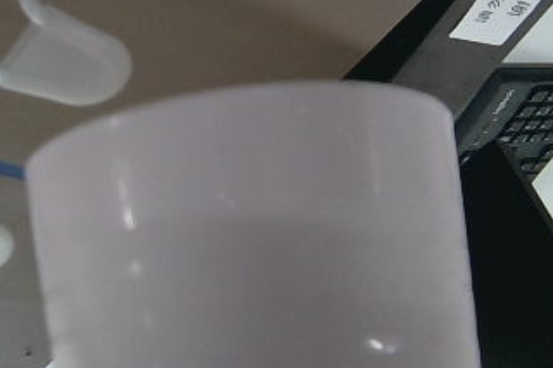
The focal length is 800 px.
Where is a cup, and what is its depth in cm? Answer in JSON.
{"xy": [251, 247], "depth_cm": 11.0}
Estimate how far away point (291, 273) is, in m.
0.110
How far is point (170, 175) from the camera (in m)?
0.115
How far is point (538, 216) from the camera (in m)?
0.448
